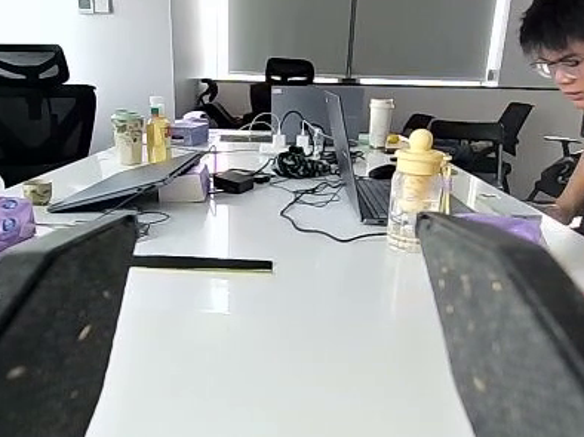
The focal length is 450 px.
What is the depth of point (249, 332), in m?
0.472
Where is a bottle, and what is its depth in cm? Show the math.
Position in the image: (421, 177)
Opposite edges: (391, 187), (449, 193)
Span in the image = sqrt((449 - 391)**2 + (193 - 187)**2) = 58 px
True span ~ 8.7 cm
Depth = focal length * true span / span in the image = 450 * 8.7 / 58 = 67.5 cm
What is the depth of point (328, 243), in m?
0.718
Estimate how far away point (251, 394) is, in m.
0.382
